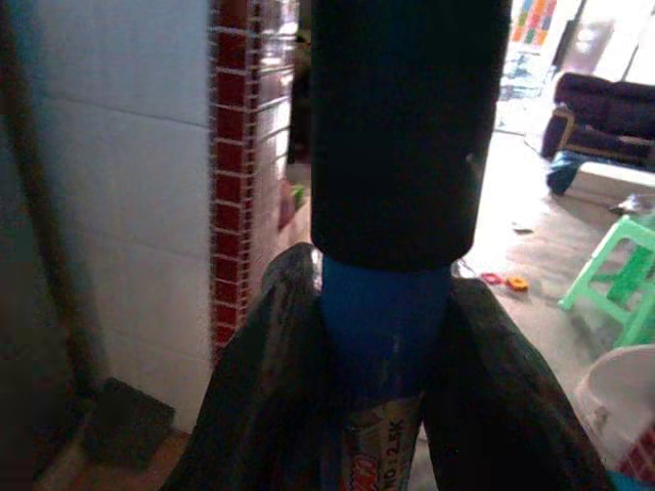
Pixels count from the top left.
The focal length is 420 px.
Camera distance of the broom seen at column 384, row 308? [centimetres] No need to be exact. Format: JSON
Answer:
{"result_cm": 6}
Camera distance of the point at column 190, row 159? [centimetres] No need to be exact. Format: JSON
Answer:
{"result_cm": 66}
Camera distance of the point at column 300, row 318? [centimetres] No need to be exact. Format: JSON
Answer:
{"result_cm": 6}
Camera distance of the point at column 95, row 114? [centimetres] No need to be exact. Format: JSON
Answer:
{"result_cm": 67}
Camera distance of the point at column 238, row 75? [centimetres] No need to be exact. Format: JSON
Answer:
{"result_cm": 58}
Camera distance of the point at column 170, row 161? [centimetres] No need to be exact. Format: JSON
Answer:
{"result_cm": 67}
